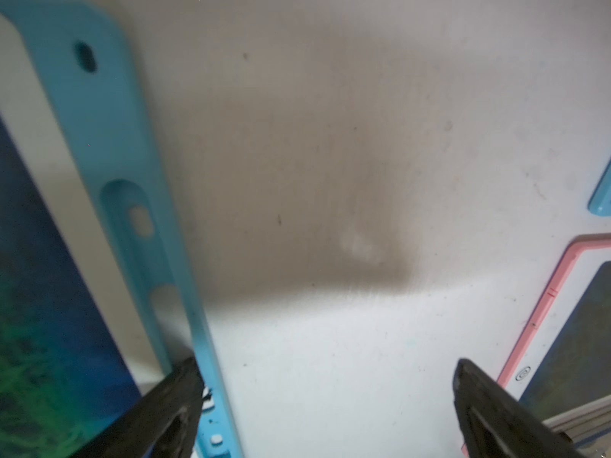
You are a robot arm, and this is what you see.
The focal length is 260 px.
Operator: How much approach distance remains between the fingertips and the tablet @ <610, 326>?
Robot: 7.9 centimeters
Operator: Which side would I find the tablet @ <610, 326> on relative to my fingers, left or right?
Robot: right
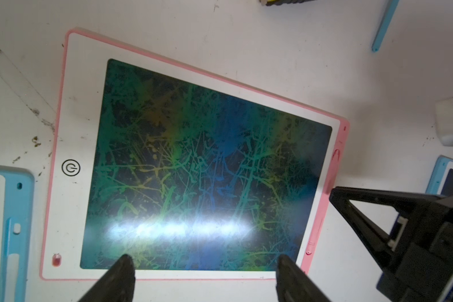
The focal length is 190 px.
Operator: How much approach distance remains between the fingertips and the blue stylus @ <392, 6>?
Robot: 20.3 centimeters
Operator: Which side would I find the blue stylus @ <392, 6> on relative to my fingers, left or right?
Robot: right
